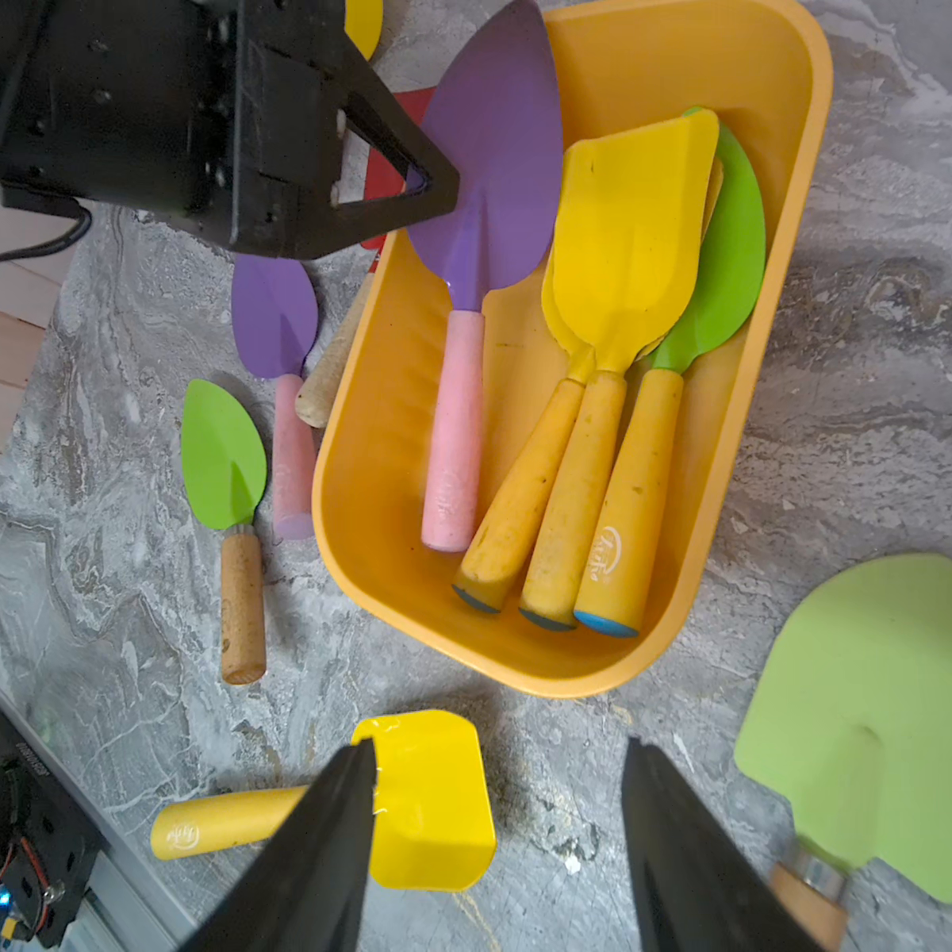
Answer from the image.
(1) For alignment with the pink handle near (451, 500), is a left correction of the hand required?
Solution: yes
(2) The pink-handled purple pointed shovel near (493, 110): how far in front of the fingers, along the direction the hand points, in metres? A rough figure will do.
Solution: About 0.20 m along the axis.
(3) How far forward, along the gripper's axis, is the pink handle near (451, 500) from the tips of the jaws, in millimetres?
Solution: 146 mm more.
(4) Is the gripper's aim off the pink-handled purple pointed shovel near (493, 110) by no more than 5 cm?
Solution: no
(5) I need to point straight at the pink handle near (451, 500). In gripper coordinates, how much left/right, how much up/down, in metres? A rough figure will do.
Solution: Shift 0.03 m left and 0.03 m down.
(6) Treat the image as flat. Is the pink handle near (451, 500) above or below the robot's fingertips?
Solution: In the image, the pink handle near (451, 500) is above the robot's fingertips.
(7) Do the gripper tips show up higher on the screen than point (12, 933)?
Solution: Yes.
